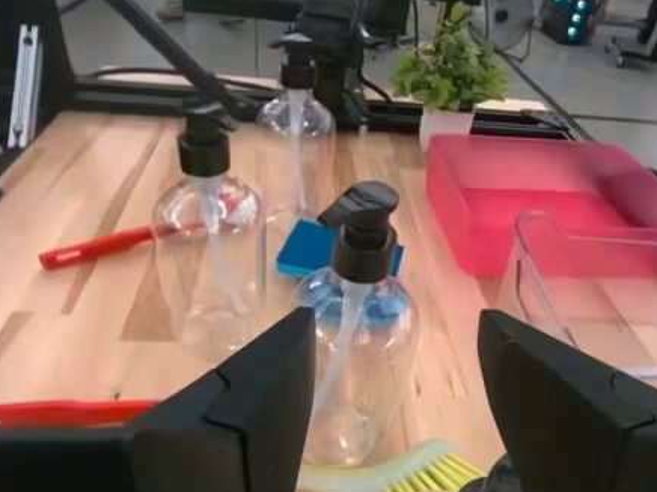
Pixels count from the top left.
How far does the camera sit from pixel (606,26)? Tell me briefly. Somewhere near 487 cm.
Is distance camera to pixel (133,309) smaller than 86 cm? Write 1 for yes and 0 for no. 1
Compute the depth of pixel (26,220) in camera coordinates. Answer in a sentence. Pixel (26,220) sits about 49 cm away.
